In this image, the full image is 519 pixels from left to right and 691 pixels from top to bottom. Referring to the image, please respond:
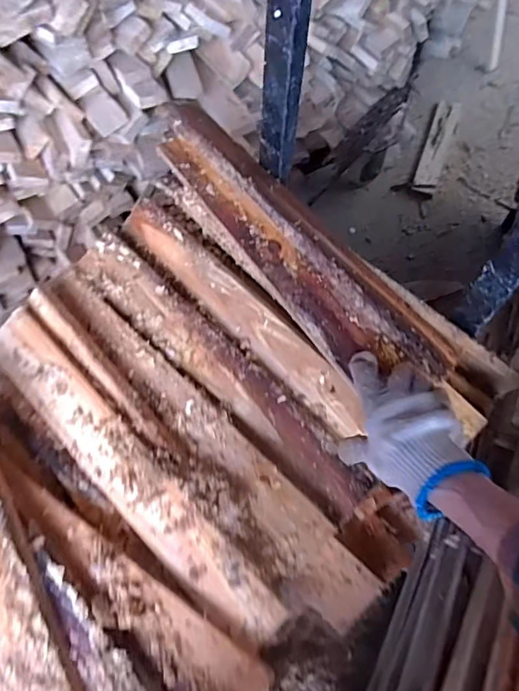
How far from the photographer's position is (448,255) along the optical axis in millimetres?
1423

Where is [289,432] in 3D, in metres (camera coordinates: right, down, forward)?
(0.036, 0.106, 0.592)

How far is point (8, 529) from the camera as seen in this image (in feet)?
1.676

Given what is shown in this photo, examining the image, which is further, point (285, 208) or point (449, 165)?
point (449, 165)

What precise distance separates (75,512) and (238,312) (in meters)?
0.317

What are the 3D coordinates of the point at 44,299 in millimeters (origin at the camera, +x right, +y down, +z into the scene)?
(-286, -62, 645)

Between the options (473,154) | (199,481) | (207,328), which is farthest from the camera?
(473,154)

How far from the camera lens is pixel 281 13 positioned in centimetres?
50.4

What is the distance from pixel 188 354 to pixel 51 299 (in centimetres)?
19.7

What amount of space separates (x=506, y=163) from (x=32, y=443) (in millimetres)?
1733

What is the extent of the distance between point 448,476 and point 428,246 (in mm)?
1157

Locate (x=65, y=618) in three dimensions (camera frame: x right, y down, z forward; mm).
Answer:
(-203, 286, 506)

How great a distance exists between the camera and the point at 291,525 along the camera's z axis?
0.553m

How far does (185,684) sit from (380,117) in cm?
120.4

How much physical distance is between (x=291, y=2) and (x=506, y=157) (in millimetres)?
1499

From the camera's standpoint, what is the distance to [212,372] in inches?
24.80

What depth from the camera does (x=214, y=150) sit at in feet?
2.047

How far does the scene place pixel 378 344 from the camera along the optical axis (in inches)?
22.65

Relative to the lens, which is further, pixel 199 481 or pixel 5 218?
pixel 5 218

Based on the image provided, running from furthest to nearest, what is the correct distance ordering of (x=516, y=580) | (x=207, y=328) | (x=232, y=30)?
1. (x=232, y=30)
2. (x=207, y=328)
3. (x=516, y=580)

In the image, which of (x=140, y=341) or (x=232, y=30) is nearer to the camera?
(x=140, y=341)

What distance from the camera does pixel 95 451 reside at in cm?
58.5

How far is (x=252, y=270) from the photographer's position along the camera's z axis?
0.629 m
